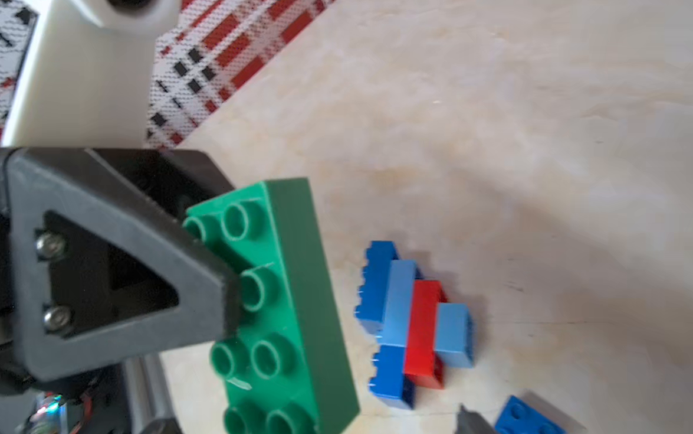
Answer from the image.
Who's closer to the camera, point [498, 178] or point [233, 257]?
point [233, 257]
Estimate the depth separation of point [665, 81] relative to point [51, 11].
228 mm
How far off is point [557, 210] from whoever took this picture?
325 mm
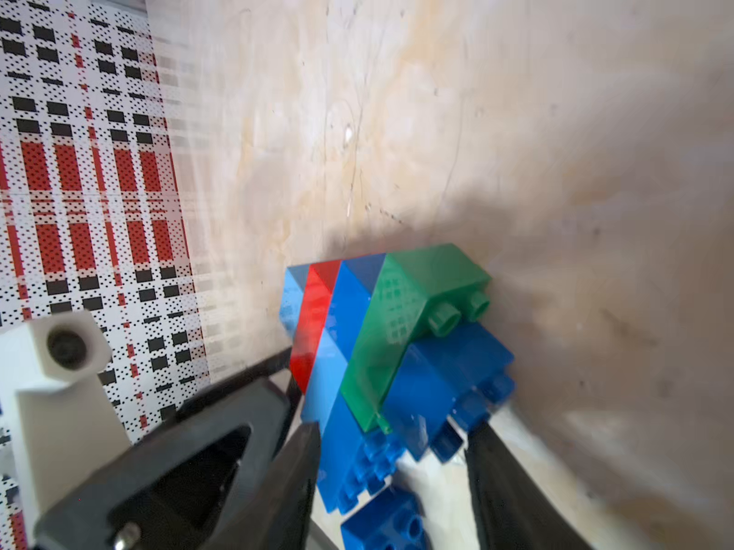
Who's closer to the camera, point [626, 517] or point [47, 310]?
point [626, 517]
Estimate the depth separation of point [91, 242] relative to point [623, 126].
463 mm
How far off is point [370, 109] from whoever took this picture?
137 mm
